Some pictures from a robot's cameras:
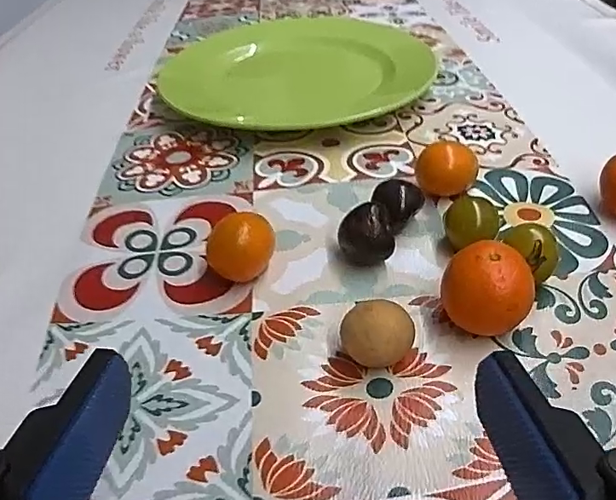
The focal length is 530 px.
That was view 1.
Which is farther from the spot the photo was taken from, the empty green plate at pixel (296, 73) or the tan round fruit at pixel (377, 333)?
Probably the empty green plate.
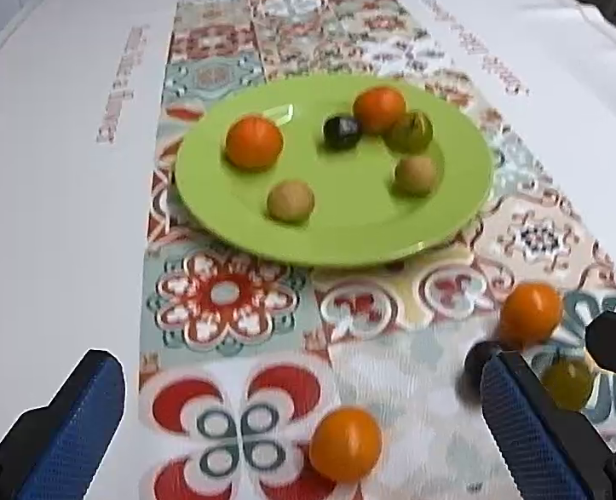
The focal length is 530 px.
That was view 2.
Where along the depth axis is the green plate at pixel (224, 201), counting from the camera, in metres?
Around 0.328 m.
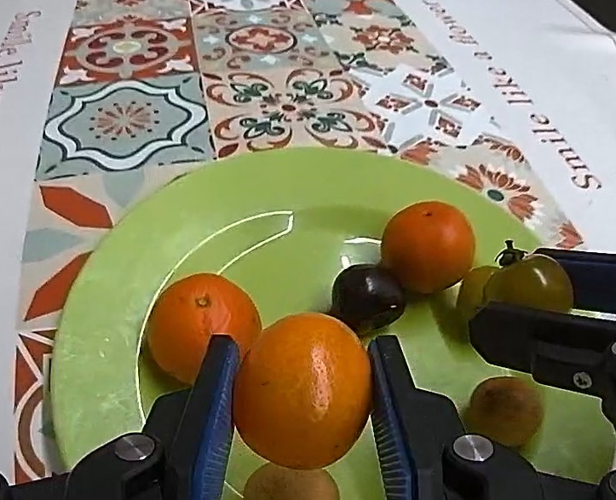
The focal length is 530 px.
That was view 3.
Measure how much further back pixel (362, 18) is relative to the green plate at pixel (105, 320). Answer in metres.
Pixel (362, 18) is farther by 0.232 m.
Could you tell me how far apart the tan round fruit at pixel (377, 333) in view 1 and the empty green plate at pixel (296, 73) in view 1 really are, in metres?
Around 0.277 m.
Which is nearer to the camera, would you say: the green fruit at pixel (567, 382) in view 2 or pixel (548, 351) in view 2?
The green fruit at pixel (567, 382) in view 2 is nearer.
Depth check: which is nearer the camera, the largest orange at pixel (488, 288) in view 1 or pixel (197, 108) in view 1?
I'd say the largest orange at pixel (488, 288) in view 1.
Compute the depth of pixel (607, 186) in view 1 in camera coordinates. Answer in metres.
Approximately 0.255 m.
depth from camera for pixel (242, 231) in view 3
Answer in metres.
It's about 0.227 m away.
